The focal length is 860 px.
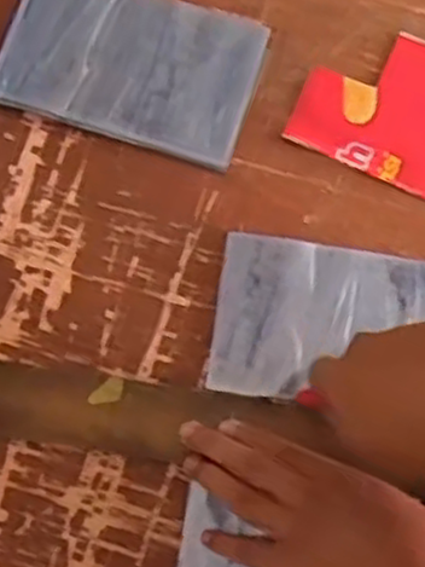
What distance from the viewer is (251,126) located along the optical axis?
603 millimetres

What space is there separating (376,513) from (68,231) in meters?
0.277

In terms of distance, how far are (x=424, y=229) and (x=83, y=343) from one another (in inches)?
9.47

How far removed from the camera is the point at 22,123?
611mm

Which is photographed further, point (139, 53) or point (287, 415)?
point (139, 53)

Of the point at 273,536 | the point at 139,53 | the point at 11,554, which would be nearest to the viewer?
the point at 273,536

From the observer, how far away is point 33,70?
610mm

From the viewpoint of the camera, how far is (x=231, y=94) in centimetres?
60.3

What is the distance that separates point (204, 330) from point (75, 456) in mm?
116

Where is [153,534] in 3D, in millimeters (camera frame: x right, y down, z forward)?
(-37, 160, 546)

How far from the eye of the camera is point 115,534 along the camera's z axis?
0.549m

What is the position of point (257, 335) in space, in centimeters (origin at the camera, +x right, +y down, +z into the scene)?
(3.0, 3.4, 56.0)

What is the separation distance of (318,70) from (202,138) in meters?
0.096

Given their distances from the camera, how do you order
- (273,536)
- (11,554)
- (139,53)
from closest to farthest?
1. (273,536)
2. (11,554)
3. (139,53)

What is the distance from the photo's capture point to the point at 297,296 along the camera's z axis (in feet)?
1.851

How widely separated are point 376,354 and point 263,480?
11.2 centimetres

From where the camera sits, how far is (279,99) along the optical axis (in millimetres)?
605

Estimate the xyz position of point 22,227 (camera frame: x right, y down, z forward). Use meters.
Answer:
(-0.127, -0.037, 0.597)

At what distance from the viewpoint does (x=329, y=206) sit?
586 millimetres

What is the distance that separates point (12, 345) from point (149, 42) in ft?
0.739

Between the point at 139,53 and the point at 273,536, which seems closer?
the point at 273,536

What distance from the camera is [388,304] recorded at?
561 millimetres

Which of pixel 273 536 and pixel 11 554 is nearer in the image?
pixel 273 536
